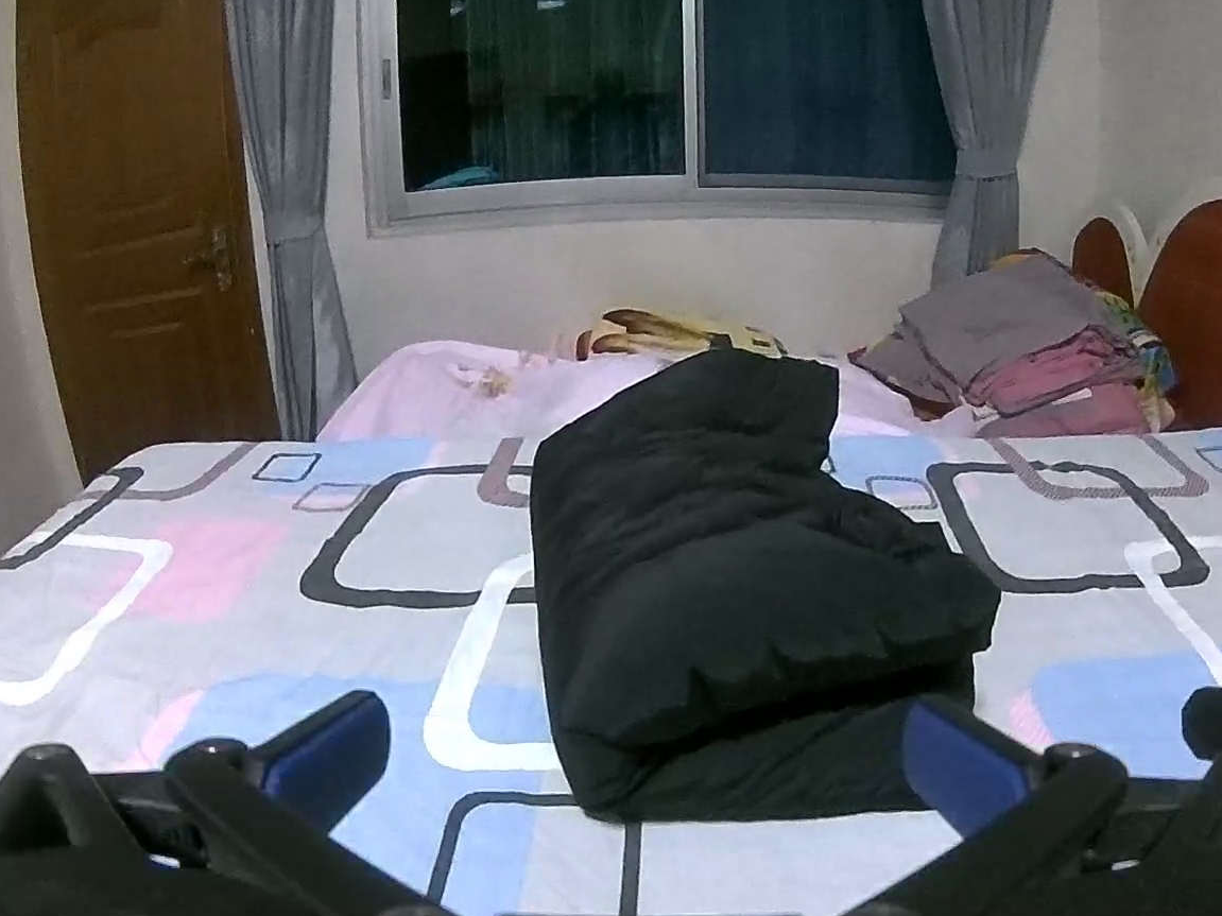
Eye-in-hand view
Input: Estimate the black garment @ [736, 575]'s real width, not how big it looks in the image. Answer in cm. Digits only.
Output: 26.0
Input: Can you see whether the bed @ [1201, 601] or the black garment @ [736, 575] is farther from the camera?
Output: bed
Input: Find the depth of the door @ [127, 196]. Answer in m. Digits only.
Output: 1.731
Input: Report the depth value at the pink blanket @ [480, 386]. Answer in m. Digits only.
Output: 1.282
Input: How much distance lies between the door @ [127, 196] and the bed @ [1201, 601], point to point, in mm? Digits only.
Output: 2491
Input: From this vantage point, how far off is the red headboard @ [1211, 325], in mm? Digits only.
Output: 1412
